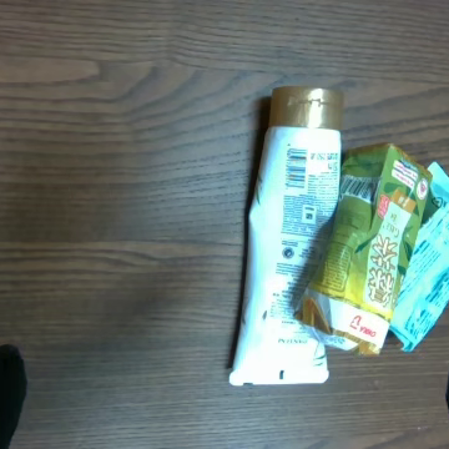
What's the depth of the tube located at (280,357) in this frame, in cm? Reply in plain English. The distance from the camera to the tube located at (280,357) is 28.6 centimeters.
In the left-right direction, how far is the tube located at (280,357) from the fingers, in cm? Reply in plain English. The arm's lateral step to align the jaws with the tube located at (280,357) is 3.6 centimeters right.
Looking down from my wrist, is the packet located at (384,186) off to my left? Write 1 for yes and 0 for no. 0
How far does the white barcode located at (296,155) sit from the gripper fingertips, in cm? Reply in plain English. The distance separating the white barcode located at (296,155) from the fingertips is 18.6 centimeters.
tcp to the packet located at (384,186) along the approach axis, how far
[cm] Reply in plain English. Counting only the direction the gripper points, the packet located at (384,186) is ahead of the jaw tips by 17.1 centimeters.
